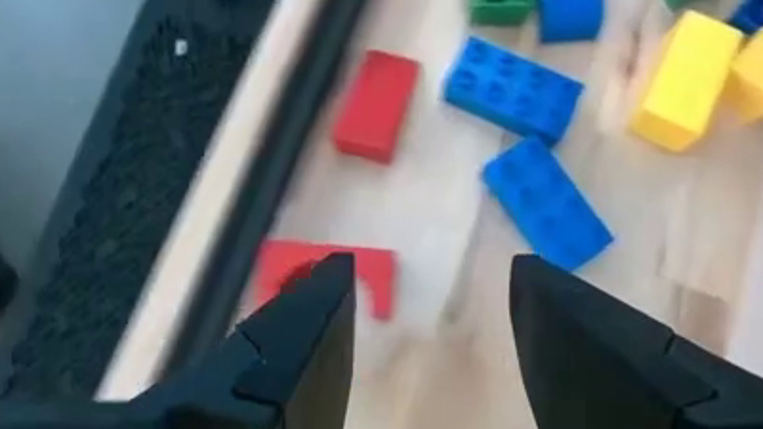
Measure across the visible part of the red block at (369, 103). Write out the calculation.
True size ≈ 3.3 cm
Opposite edges: (344, 95), (405, 115)
Apparent size = sqrt((405 - 344)^2 + (115 - 95)^2) = 64 px
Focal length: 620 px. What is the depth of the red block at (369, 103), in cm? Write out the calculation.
Distance = focal length * true size / apparent size = 620 * 3.3 / 64 = 32.0 cm
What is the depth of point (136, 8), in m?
1.329
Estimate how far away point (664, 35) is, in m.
0.333
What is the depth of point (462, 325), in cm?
29.7
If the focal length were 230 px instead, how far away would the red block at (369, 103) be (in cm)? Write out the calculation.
Distance = focal length * true size / apparent size = 230 * 3.3 / 64 = 11.9 cm
